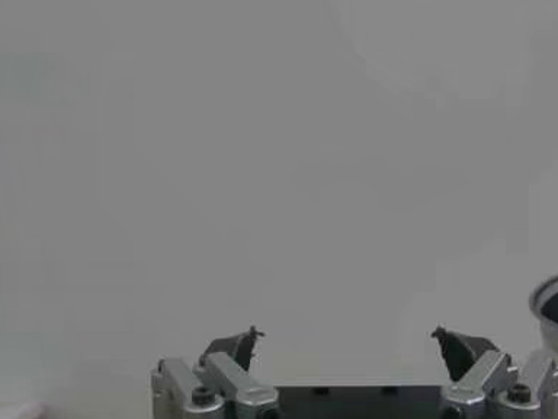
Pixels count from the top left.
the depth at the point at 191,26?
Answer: 24.2 inches.
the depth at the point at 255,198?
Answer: 24.5 inches.
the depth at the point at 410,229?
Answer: 23.5 inches.
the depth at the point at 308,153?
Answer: 23.9 inches.
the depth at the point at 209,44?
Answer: 24.2 inches.
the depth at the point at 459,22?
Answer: 22.5 inches.
